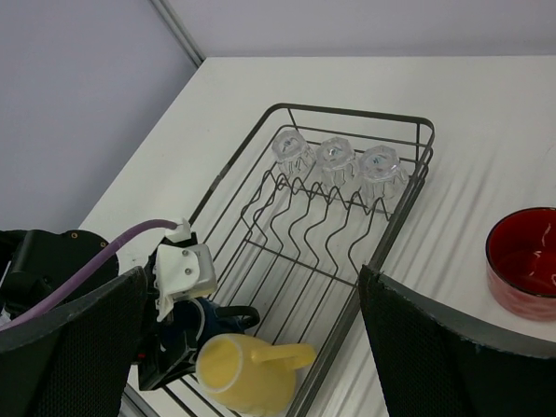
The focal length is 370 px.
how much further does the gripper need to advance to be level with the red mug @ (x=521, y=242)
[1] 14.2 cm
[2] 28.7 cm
1
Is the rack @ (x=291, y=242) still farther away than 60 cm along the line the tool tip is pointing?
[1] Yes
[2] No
2
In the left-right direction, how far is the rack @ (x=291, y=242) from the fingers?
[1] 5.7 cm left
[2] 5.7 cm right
2
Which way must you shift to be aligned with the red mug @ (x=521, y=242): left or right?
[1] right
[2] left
1
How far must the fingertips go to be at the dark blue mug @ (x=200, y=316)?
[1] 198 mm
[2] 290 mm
2
